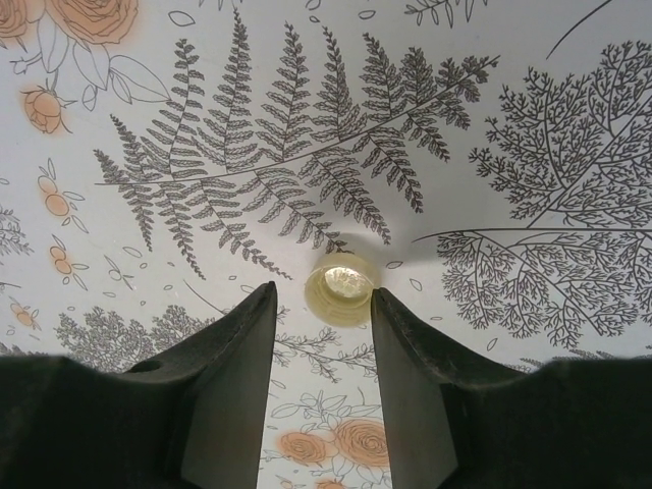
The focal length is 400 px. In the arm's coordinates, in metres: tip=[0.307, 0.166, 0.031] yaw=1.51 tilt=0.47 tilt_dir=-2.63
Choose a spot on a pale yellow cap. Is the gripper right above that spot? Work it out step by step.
Pale yellow cap: pixel (344, 288)
Going straight down, the gripper lands at: (334, 272)
Error right in the image ≈ 0.004 m
Error up in the image ≈ -0.006 m
Image right, in the arm's axes = (cos(yaw), sin(yaw)) = (cos(1.51), sin(1.51)) = (0.061, 0.998)
Image up, in the arm's axes = (-sin(yaw), cos(yaw)) = (-0.998, 0.061)
Move = error right * image right + error up * image up = 0.004 * (0.061, 0.998) + (-0.006) * (-0.998, 0.061) = (0.006, 0.004) m
Goal = tip + move = (0.307, 0.166) + (0.006, 0.004) = (0.313, 0.170) m
Length of the move = sqrt(0.006^2 + 0.004^2) = 0.007 m
Lined up (within 0.02 m)? 0.007 < 0.02, so yes
